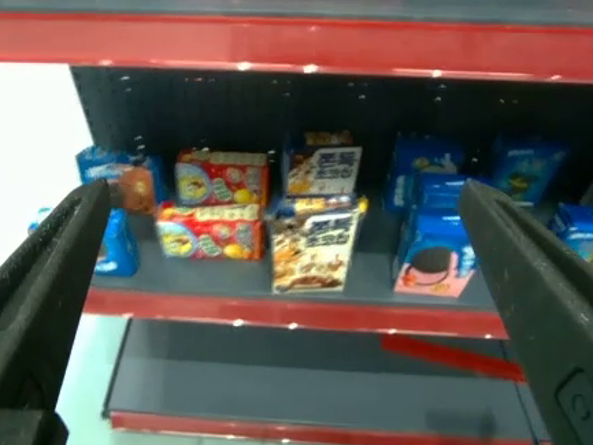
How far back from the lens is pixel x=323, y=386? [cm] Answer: The camera is 97.7 cm from pixel x=323, y=386.
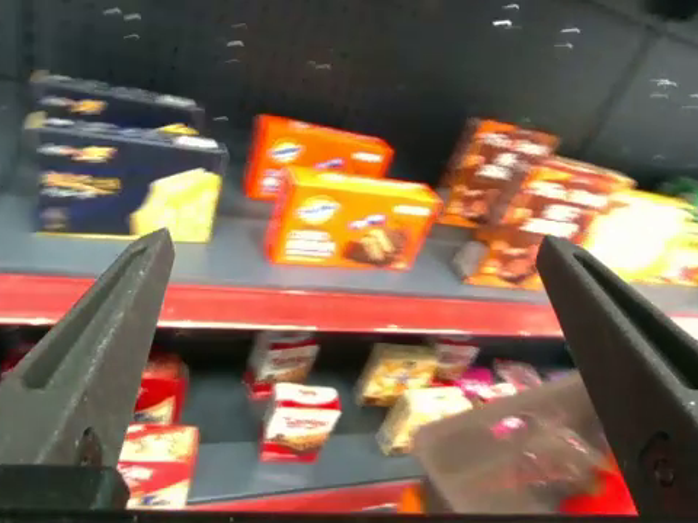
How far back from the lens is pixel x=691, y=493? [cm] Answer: The camera is 7.6 cm from pixel x=691, y=493.
